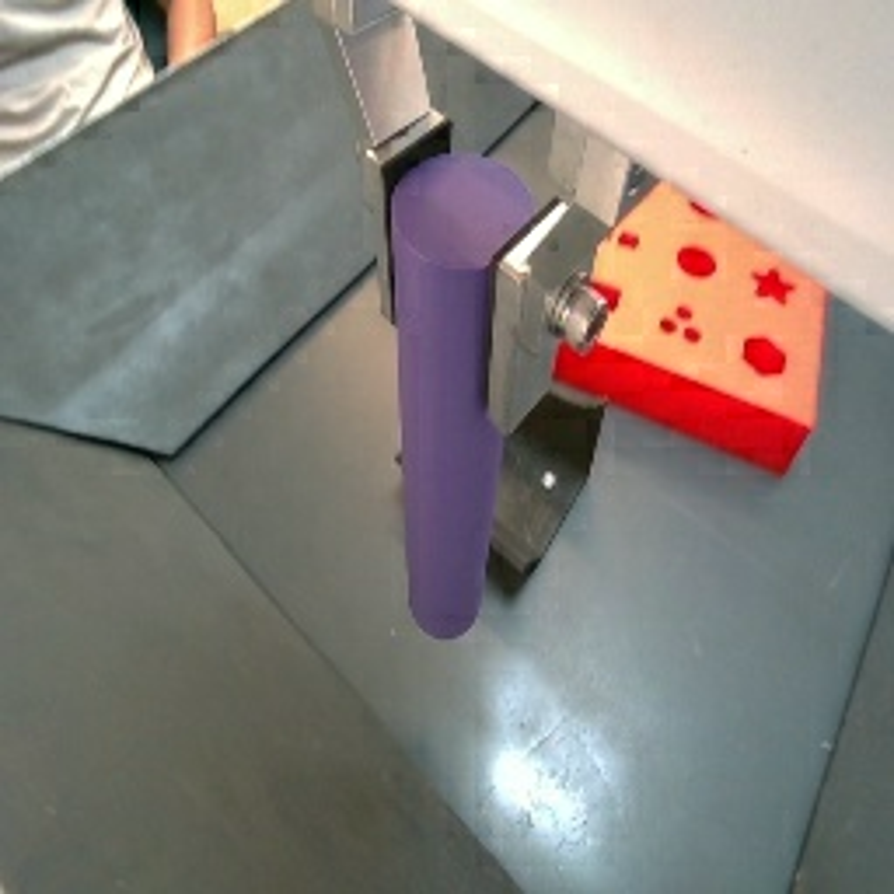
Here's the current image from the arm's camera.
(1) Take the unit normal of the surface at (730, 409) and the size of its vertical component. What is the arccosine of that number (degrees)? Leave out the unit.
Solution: 88
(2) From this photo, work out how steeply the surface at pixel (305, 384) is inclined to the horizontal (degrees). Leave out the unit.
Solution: 0
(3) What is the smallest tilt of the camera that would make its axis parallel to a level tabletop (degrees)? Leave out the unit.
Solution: 53
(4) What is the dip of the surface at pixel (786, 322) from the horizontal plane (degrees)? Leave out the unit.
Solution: 1
